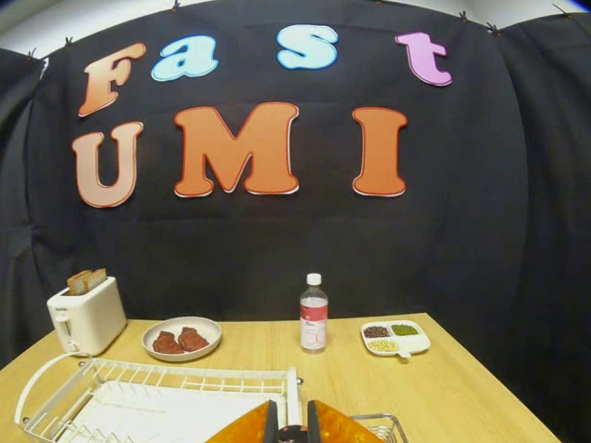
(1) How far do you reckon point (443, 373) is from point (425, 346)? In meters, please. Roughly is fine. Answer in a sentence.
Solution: The direct distance between point (443, 373) and point (425, 346) works out to 0.09 m.
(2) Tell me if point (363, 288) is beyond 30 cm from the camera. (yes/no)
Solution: yes
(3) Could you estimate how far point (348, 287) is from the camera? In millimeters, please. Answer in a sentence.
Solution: The z-distance from the camera to point (348, 287) is 816 mm.
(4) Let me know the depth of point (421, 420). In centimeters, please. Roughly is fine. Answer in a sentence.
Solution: The z-distance from the camera to point (421, 420) is 33 cm.
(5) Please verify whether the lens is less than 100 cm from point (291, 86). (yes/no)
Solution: yes
